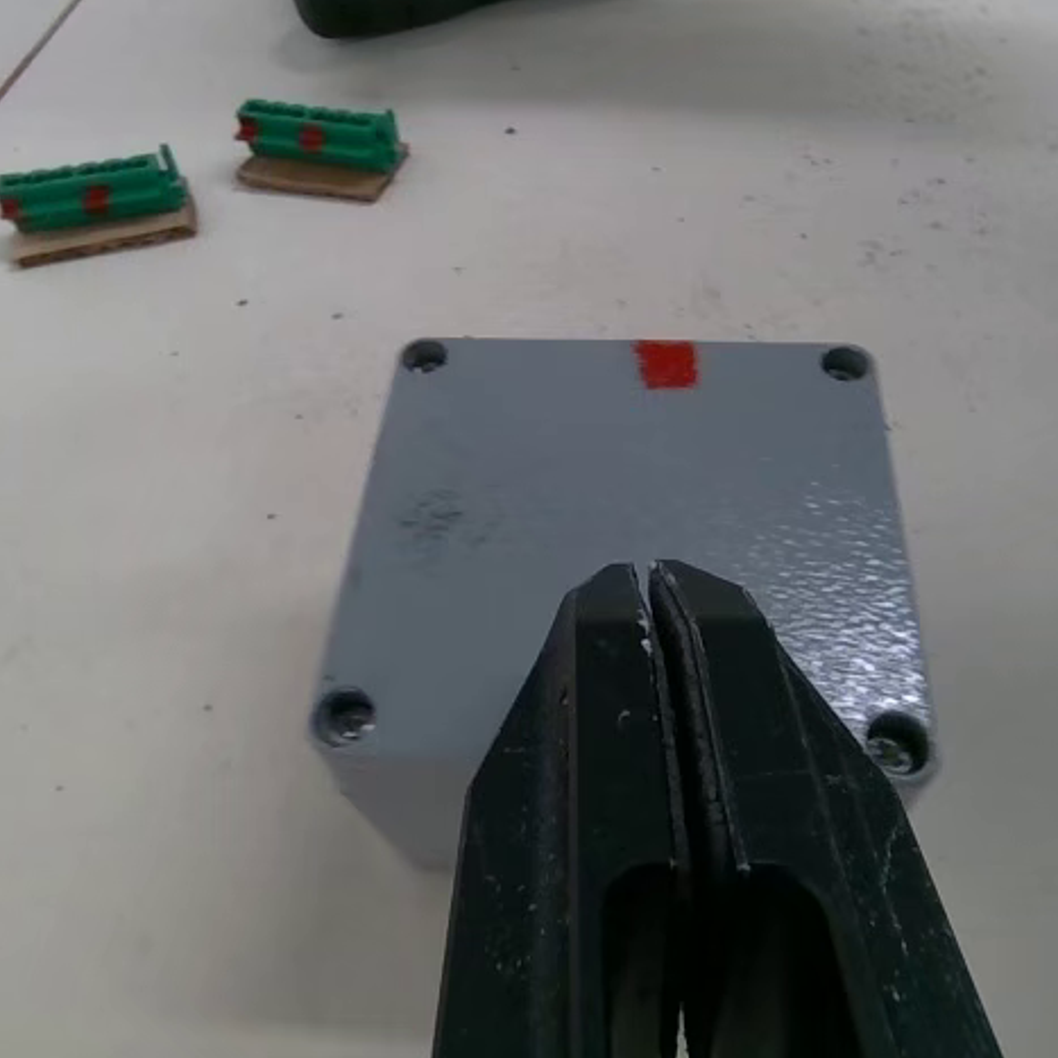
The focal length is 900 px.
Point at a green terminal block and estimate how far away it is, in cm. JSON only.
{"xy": [137, 186], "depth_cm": 23.7}
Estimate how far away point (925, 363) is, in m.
0.208
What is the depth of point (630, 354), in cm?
13.9
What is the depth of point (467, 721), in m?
0.106
